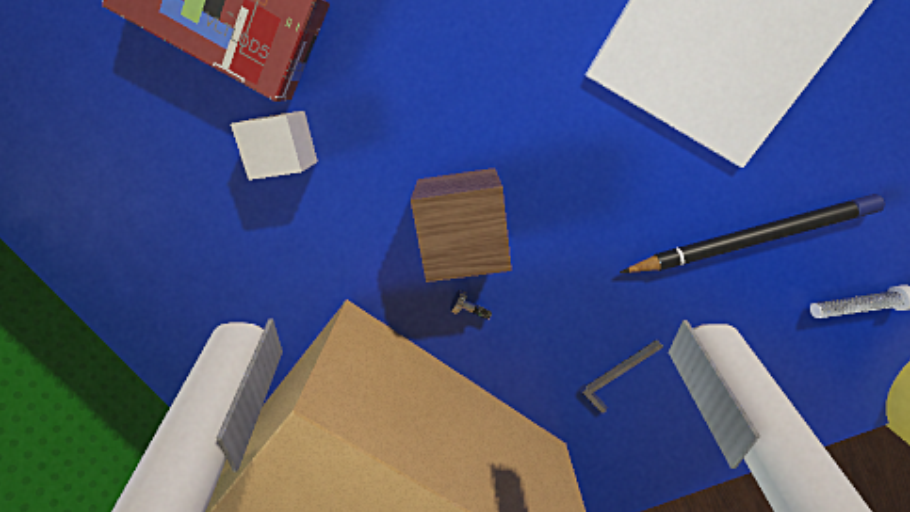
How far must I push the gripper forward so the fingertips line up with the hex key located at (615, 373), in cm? Around 8.3 cm.
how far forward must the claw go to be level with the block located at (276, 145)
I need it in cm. Around 10.1 cm.
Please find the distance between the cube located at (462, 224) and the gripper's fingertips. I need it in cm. Around 8.0 cm.
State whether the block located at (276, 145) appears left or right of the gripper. Left.
